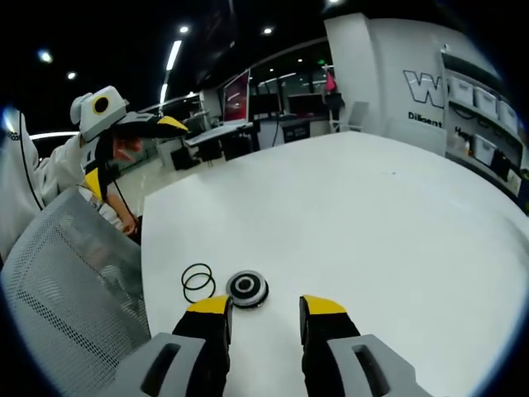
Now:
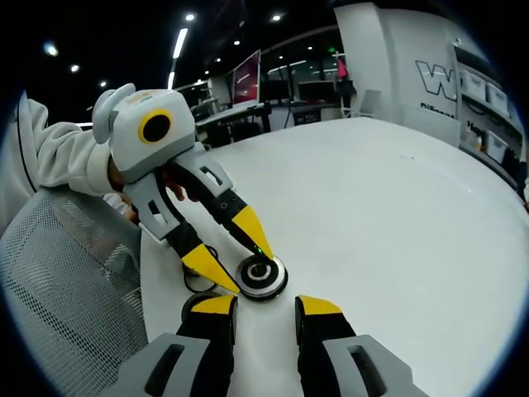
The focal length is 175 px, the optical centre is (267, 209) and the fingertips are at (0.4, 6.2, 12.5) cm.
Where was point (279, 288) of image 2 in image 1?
[261, 298]
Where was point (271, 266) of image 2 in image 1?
[254, 281]
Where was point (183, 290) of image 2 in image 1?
[182, 300]
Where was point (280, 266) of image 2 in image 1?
[262, 281]
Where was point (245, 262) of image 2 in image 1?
[233, 277]
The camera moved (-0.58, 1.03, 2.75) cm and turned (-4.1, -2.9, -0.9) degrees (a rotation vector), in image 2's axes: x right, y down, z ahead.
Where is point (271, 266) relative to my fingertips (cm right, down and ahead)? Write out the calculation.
Same point in image 1: (254, 281)
Lens distortion: small
Corrected for the turn = (254, 281) rotated by (4.1, 2.9, 0.9) degrees = (262, 266)
Shift in x = 262 - 271 = -9 px, too small to triangulate
Depth by eye ≈ 13.4 cm
Right of the camera ≈ 0.4 cm
Down from the camera ≈ 4.6 cm
From the fingertips = (right, down, depth) - fingertips = (0.4, 4.6, 13.4) - (0.4, 6.2, 12.5) = (0.0, -1.6, 0.9) cm
Between the fingers? maybe
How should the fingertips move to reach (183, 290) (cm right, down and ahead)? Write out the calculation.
Same point in image 1: (182, 300)
Lens distortion: too large to triangulate
Depth by eye ≈ 14.7 cm
Right of the camera ≈ -8.4 cm
Down from the camera ≈ 8.2 cm
From the fingertips = (right, down, depth) - fingertips = (-8.4, 8.2, 14.7) - (0.4, 6.2, 12.5) = (-8.8, 2.0, 2.2) cm
Between the fingers? no
